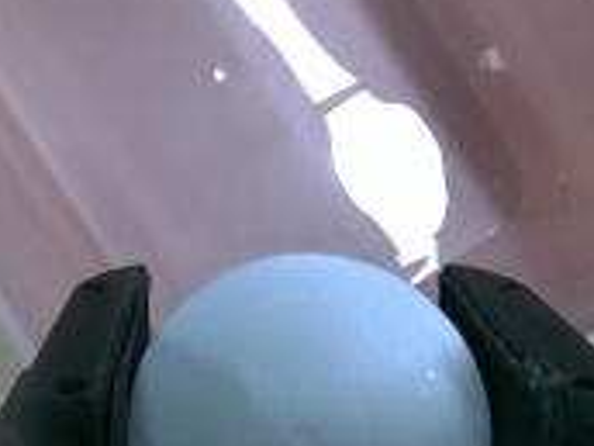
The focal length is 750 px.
Operator: the pale blue ball at (305,437) or the pink box at (329,88) nearer to camera
Robot: pale blue ball
Operator: What distance is there between the pink box at (329,88) and the surface at (467,426) (mm)? Just the number.
Robot: 204
Operator: Estimate how far from the lens the surface at (22,274) is. Answer in mm. Just the number.
Robot: 171
